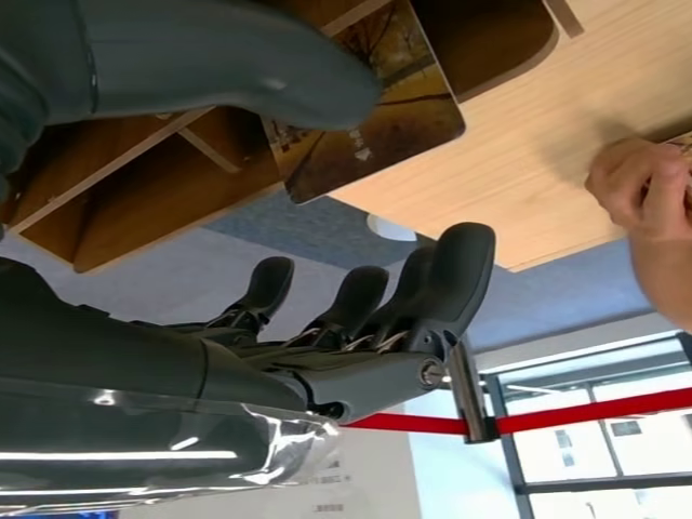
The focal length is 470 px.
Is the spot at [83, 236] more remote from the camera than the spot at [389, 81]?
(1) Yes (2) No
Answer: 1
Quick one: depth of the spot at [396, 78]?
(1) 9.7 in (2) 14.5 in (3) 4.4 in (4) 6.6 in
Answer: 3
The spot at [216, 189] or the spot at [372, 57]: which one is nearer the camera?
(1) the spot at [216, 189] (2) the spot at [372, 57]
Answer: 2
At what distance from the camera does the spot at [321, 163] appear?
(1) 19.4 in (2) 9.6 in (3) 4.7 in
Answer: 3
